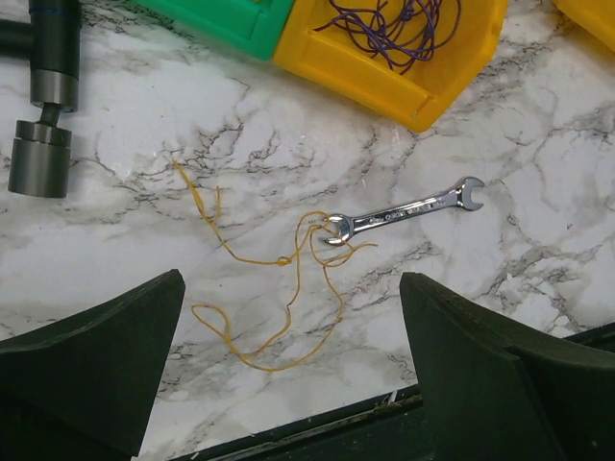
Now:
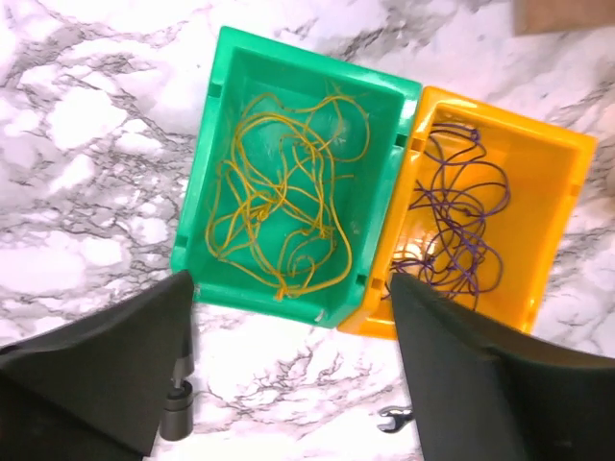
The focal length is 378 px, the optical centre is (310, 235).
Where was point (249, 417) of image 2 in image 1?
[151, 206]
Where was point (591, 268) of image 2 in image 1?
[532, 84]
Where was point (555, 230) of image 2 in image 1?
out of view
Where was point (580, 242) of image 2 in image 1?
[522, 53]
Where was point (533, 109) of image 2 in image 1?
out of view
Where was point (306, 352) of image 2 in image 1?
[234, 124]
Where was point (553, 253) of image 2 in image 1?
out of view
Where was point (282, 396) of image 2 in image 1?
[198, 180]
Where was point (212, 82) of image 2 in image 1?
out of view
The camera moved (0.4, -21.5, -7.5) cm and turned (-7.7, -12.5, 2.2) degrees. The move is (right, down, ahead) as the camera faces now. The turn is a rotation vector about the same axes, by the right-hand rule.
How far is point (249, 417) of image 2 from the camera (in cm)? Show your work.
Match in image 1: (151, 206)
Lens distortion: small
Without the rotation = (151, 206) rotated by (7.7, 12.5, -2.2) degrees = (238, 162)
Disparity in y = 162 - 417 = -255 px
Pixels from centre = 162 - 235 = -73 px
Depth = (focal length · move down - pixels from centre · move ahead) / disparity = (378 · (-21.5) - (-73) · (-7.5)) / (-255) = (-8127 - 547.5) / (-255) = -8674.5 / (-255) = 34.0 cm
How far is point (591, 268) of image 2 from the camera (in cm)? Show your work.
Match in image 1: (532, 84)
Lens distortion: small
Without the rotation = (532, 84) rotated by (7.7, 12.5, -2.2) degrees = (677, -27)
Disparity in y = -27 - 268 = -295 px
Pixels from centre = -27 - 235 = -262 px
Depth = (focal length · move down - pixels from centre · move ahead) / disparity = (378 · (-21.5) - (-262) · (-7.5)) / (-295) = (-8127 - 1965) / (-295) = -10092 / (-295) = 34.2 cm
